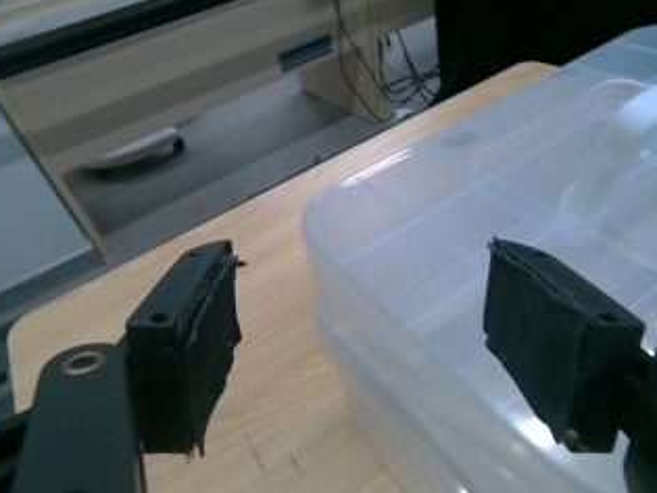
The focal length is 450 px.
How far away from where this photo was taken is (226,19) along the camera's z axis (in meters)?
1.325

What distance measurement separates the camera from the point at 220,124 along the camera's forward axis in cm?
203.7

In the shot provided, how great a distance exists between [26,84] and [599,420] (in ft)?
4.602

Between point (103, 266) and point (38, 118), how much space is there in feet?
1.583

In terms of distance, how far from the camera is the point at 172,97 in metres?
1.340

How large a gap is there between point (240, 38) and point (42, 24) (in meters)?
0.533

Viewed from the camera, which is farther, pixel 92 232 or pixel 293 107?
pixel 293 107

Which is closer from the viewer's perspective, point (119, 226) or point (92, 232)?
point (92, 232)

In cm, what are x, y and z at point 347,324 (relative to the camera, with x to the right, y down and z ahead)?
(1.0, 4.1, 24.1)

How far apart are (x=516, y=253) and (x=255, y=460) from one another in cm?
27.9

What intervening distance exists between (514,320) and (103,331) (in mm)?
422

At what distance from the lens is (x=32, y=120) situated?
1.168 m

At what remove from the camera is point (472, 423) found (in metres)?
0.182

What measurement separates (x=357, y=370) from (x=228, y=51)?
1351mm

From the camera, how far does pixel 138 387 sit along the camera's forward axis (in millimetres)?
70

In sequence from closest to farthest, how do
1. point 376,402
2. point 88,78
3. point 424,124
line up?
1. point 376,402
2. point 424,124
3. point 88,78

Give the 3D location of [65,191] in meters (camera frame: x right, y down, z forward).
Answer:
(-0.759, -0.159, 1.278)

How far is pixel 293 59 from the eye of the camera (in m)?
1.510

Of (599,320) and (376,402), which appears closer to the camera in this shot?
(599,320)

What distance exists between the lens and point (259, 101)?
2.159m

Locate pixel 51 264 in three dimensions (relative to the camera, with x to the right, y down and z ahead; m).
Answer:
(-0.846, 0.054, 1.348)

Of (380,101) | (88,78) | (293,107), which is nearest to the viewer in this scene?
(88,78)

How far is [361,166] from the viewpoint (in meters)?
0.566
